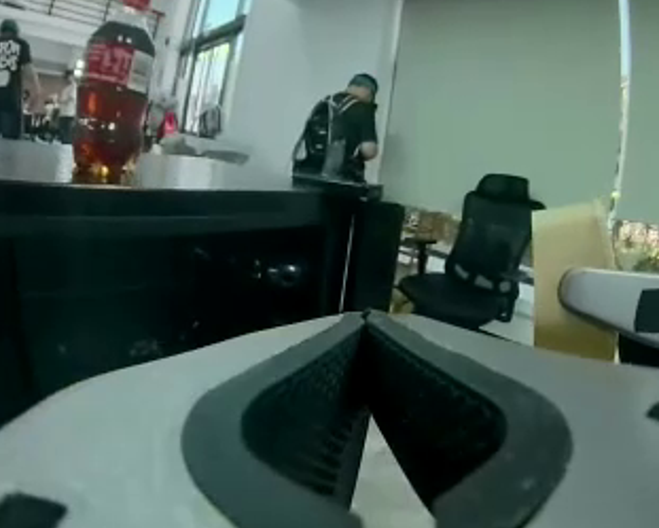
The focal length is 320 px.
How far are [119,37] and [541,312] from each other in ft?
1.156

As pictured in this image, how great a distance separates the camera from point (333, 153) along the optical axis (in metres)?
1.693

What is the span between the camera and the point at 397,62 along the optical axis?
2252mm

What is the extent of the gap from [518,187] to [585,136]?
0.603 meters

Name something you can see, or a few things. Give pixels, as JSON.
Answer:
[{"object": "fridge", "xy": [92, 289]}]

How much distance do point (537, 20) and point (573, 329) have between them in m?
2.444

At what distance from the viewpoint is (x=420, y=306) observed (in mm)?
1584

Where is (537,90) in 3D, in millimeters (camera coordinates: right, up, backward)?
(1397, 1063, -1648)

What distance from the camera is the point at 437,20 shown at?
192.9 cm

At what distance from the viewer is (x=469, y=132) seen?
80.21 inches

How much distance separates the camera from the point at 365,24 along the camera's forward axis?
2143 millimetres

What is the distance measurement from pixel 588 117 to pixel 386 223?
2106 mm

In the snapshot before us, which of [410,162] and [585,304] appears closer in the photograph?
[585,304]

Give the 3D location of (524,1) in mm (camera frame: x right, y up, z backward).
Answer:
(1394, 1732, -1478)

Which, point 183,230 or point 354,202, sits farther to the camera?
point 354,202

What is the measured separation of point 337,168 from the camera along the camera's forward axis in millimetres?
1712

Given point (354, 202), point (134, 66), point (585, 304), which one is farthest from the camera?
point (354, 202)

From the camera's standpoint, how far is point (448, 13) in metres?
1.859
